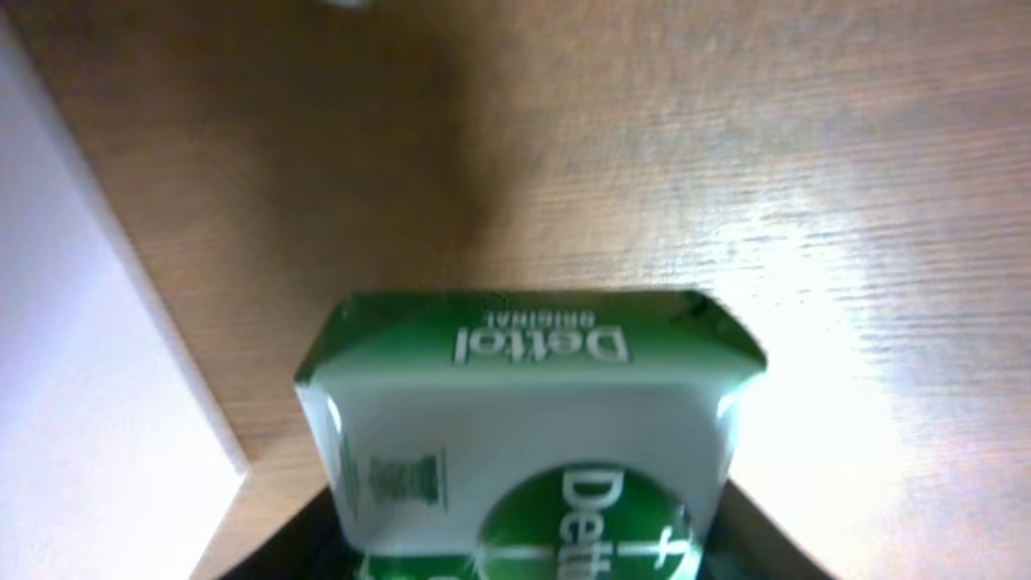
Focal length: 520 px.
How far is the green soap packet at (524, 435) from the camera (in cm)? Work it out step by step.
True span ≈ 5.0 cm
Edge pixels: (314, 435), (733, 435)
Span in pixels = 733 − 314 = 419 px
Distance from the camera = focal length × true span / span in pixels = 520 × 5.0 / 419 = 6.2 cm
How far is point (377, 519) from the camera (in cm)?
6.6
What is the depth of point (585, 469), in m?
0.063
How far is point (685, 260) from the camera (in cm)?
13.3
